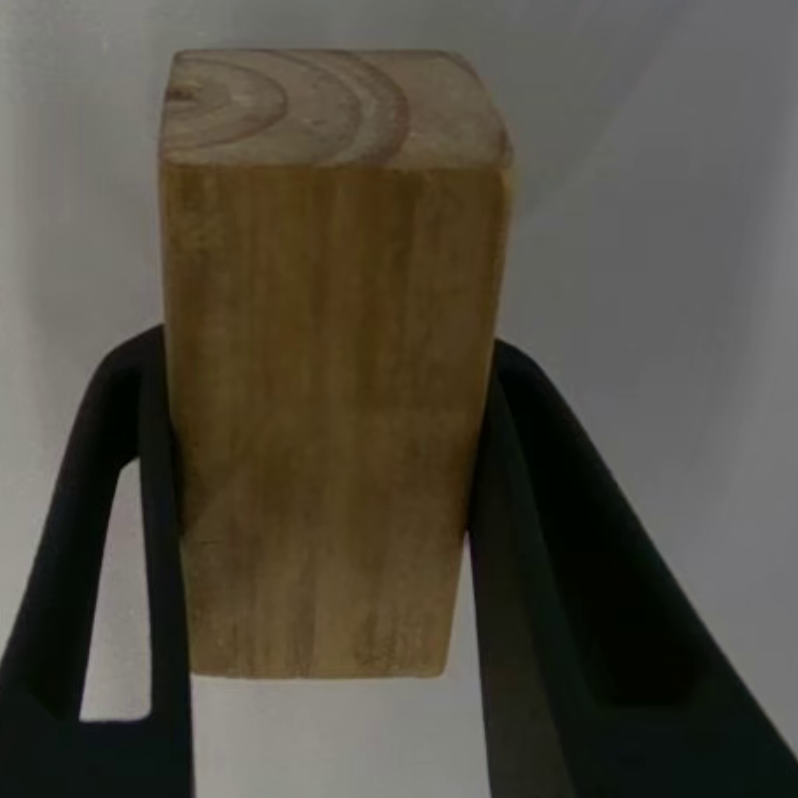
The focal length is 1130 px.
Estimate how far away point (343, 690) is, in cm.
17.2
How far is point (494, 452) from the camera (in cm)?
10.3
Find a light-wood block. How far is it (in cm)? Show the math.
Location: (326, 366)
Edges: (167, 363), (490, 363)
Size in the image = 490 - 167 = 323 px
True size ≈ 2.9 cm
Distance = focal length * true size / size in the image = 1130 * 2.9 / 323 = 10.1 cm
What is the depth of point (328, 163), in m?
0.09
